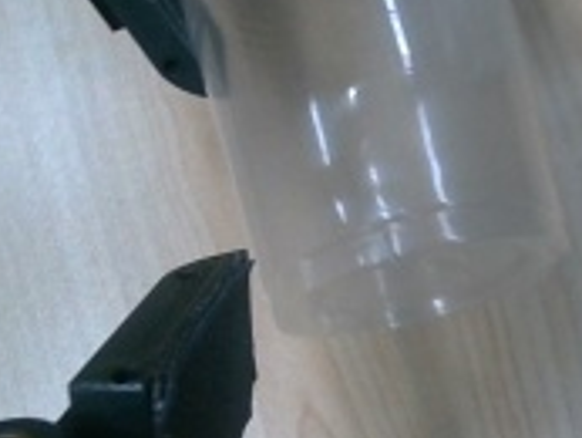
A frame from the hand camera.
(1) What is the distance between the camera and point (68, 156) (centimetres)?
Solution: Approximately 21.4 centimeters.
(2) What is the distance between the camera and point (132, 220) (centimetres)?
Solution: Approximately 21.1 centimeters.
(3) What is the distance between the camera and point (203, 271) (centimetres)?
Solution: Approximately 9.7 centimeters.
(4) What is the distance between the camera and point (398, 5) (centimetres)?
Solution: Approximately 12.8 centimeters.
(5) What is the distance between the camera and point (196, 277) (centimetres)?
Solution: Approximately 9.5 centimeters.
